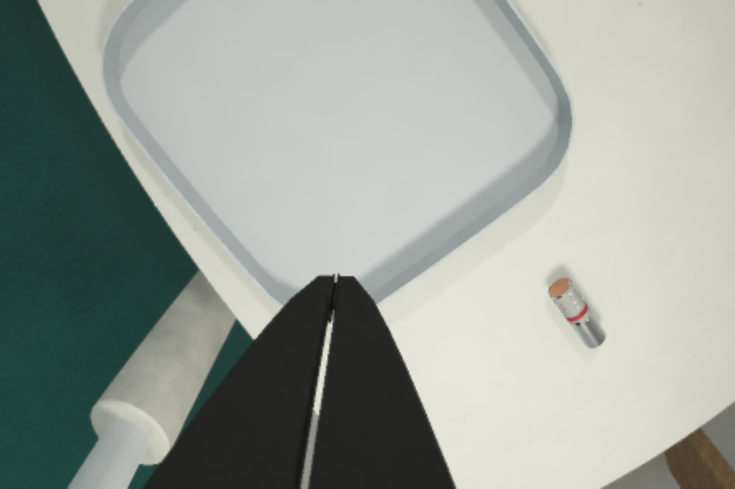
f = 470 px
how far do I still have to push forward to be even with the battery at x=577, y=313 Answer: 17.5 cm
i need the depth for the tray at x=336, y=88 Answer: 31.7 cm
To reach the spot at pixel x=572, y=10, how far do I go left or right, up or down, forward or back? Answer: Right by 15.7 cm; up by 11.6 cm; forward by 19.5 cm
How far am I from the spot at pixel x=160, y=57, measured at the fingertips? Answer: 25.2 cm
